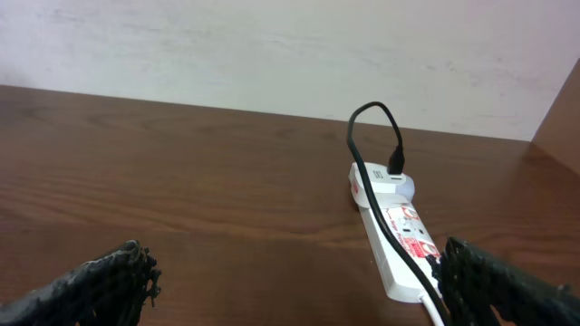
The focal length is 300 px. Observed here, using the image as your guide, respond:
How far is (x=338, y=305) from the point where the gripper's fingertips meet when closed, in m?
0.194

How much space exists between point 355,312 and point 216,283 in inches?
5.00

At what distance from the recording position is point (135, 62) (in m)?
0.544

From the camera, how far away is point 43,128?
1.578ft

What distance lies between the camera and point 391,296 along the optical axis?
269 mm

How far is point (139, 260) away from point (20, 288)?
253 millimetres

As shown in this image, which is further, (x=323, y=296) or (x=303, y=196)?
(x=303, y=196)

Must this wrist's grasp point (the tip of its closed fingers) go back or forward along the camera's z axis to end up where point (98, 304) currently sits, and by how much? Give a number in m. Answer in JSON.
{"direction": "back", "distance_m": 0.022}

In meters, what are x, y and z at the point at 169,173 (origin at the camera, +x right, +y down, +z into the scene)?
(-0.162, 0.016, 0.404)

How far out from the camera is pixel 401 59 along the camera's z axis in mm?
557

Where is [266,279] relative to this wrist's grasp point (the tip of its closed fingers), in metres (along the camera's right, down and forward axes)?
(-0.019, 0.076, 0.181)

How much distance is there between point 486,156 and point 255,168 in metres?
0.413

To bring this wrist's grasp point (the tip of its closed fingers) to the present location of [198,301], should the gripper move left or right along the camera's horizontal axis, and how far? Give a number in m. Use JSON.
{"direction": "left", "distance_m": 0.076}

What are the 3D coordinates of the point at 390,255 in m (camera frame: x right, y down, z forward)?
(0.101, 0.093, 0.288)

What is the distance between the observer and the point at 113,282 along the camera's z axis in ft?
0.259

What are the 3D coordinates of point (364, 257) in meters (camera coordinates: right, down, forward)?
(0.081, 0.101, 0.307)

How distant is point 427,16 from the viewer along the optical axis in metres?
0.519

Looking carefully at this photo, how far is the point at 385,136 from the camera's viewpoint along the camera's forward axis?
1.830ft

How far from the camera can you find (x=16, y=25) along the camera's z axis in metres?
0.507

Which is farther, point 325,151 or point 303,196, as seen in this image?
point 325,151

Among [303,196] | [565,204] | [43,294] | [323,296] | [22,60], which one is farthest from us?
[22,60]

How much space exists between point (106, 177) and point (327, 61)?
41.5 centimetres

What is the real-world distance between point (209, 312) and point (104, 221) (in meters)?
0.167

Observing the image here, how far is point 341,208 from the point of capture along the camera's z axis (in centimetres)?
37.0

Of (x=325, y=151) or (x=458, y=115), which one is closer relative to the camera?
(x=325, y=151)

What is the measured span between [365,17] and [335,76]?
113 mm

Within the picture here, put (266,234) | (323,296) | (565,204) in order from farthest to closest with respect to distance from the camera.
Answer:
(565,204) > (266,234) > (323,296)
